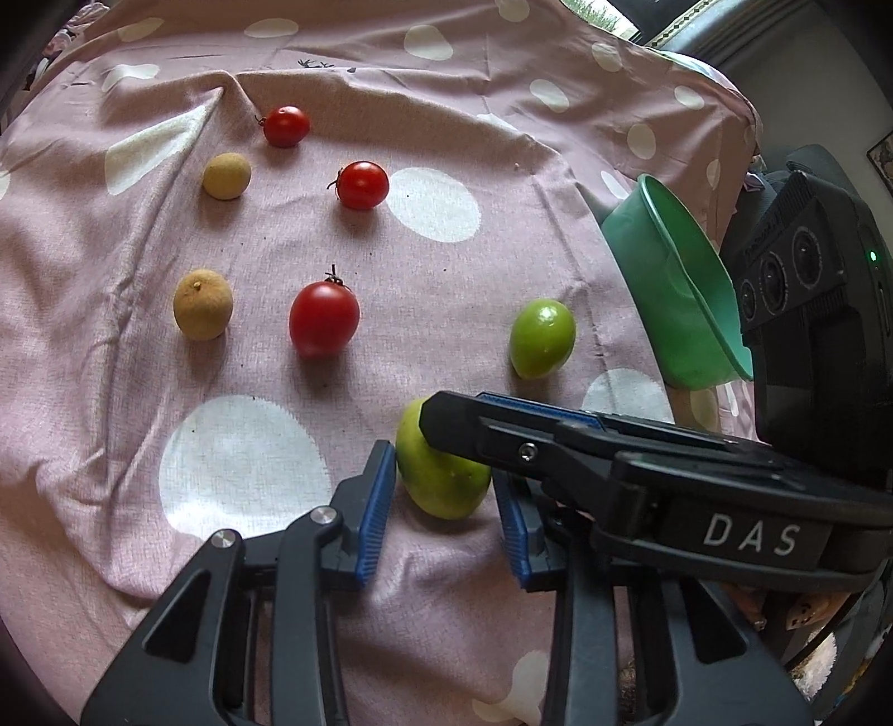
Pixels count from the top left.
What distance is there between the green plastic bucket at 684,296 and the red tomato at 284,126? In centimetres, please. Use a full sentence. The estimated distance from the red tomato at 284,126 to the green plastic bucket at 684,296 is 27.1 centimetres.
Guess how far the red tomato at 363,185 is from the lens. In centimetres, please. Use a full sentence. Along the camera's viewing axis, the red tomato at 363,185 is 16.0 centimetres out.
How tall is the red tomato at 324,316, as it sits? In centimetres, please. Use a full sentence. The red tomato at 324,316 stands 2.4 centimetres high.
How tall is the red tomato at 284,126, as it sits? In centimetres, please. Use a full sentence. The red tomato at 284,126 rises 2.3 centimetres from the bed.
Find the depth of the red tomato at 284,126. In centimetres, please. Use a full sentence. In this image, the depth of the red tomato at 284,126 is roughly 15.1 centimetres.
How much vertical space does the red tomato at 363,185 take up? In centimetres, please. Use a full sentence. The red tomato at 363,185 stands 2.1 centimetres high.
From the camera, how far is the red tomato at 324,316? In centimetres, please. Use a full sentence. The distance from the camera to the red tomato at 324,316 is 11.9 centimetres.
